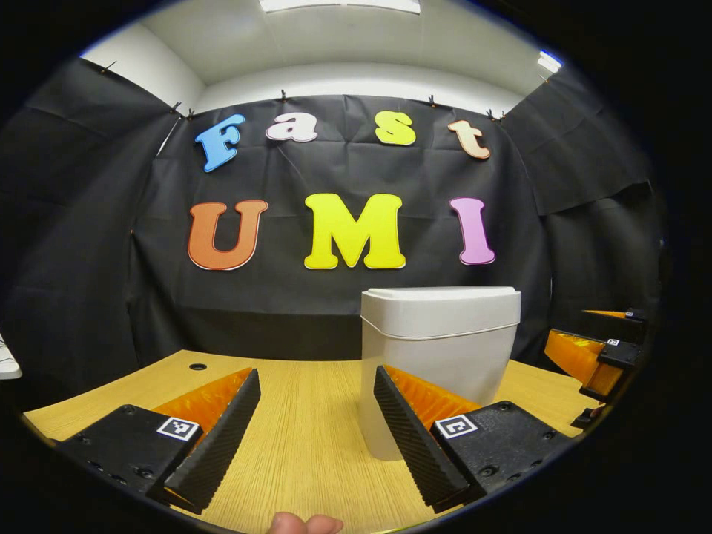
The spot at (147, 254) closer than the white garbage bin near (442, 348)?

Nope.

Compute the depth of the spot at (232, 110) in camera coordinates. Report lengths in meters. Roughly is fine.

Approximately 0.71 m.

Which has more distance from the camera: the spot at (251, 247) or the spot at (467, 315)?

The spot at (251, 247).

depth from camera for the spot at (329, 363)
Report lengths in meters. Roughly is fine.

Approximately 0.63 m.

